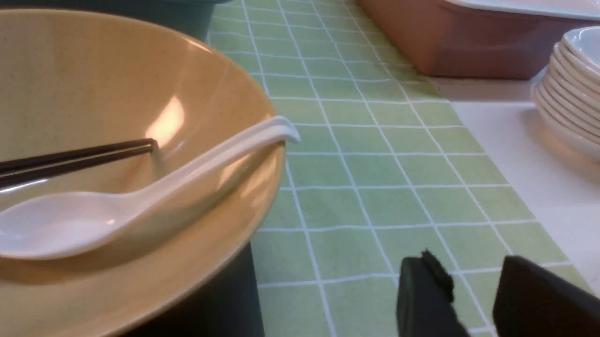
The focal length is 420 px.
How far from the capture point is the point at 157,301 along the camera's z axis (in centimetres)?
13.1

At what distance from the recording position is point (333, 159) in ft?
1.110

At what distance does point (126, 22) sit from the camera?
241mm

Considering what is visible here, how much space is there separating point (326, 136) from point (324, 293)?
0.153 meters

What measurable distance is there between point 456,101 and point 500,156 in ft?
0.286

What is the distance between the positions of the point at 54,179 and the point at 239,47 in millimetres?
251

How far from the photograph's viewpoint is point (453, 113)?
42.3cm

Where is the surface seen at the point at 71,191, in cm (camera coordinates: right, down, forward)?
(-13.9, 0.9, 25.1)

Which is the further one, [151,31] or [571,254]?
[571,254]

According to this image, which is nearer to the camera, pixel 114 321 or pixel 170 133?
pixel 114 321

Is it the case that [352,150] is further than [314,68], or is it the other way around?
[314,68]

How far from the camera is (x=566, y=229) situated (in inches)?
12.74

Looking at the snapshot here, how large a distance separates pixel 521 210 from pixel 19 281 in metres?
0.332

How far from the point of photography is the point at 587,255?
1.005ft

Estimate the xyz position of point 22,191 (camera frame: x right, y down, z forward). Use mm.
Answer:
(-163, 9, 243)

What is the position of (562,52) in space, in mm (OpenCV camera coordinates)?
(230, -112, 386)

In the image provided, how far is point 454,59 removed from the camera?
0.460 metres

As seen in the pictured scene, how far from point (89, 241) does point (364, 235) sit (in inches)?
6.44

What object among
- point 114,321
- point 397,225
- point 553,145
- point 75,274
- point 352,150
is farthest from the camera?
point 553,145

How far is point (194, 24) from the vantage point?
1.089 feet

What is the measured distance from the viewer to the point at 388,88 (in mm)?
438

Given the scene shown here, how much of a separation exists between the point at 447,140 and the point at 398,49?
171mm

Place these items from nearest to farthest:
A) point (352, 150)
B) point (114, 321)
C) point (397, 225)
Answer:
point (114, 321) → point (397, 225) → point (352, 150)
